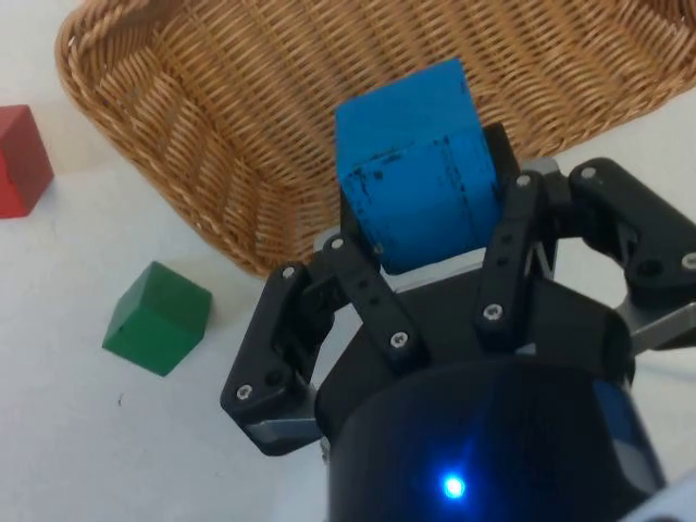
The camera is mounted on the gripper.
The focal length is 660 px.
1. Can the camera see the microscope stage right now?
no
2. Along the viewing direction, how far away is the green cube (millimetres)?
439 millimetres
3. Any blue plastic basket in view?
no
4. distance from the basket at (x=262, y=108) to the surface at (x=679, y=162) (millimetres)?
270 millimetres
